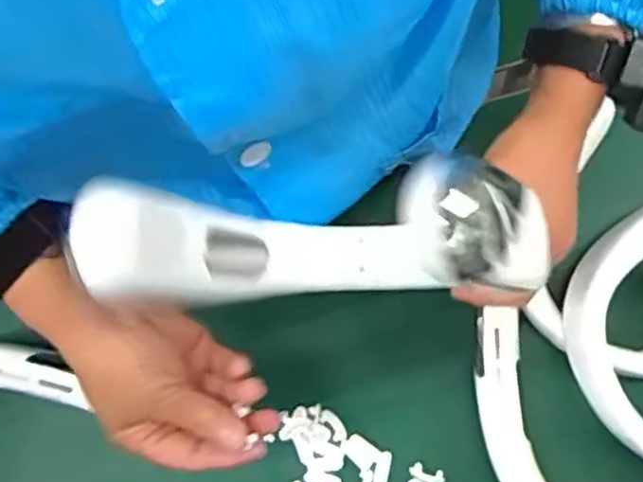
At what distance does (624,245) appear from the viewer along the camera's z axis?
0.488 m

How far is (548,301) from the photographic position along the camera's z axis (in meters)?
0.528

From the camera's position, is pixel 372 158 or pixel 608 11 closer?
pixel 608 11

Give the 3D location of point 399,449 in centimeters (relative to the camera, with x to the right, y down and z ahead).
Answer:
(6.2, 16.1, 55.6)

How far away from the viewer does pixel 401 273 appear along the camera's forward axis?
1.510ft

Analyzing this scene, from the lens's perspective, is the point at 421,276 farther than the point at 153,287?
Yes

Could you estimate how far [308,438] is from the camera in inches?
22.42

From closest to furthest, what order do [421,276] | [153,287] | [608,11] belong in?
[153,287] < [608,11] < [421,276]

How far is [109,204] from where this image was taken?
33.6 centimetres

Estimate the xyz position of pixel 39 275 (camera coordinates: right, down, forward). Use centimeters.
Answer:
(-15.1, 1.8, 42.3)

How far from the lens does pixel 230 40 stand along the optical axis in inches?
10.84

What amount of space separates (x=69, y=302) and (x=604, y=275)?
344mm

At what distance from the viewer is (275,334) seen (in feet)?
1.998

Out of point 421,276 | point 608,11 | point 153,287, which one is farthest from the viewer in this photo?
point 421,276

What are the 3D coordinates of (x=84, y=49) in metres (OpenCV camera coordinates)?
(-0.088, -0.073, 0.287)

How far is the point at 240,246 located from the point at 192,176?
51 mm

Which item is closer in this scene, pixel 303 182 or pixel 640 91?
pixel 640 91

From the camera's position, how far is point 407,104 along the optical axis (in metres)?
0.436

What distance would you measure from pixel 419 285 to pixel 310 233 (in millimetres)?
79

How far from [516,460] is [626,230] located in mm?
182

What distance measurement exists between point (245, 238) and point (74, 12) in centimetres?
17.7

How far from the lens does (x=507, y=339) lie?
519 mm

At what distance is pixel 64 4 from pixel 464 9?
21.9cm
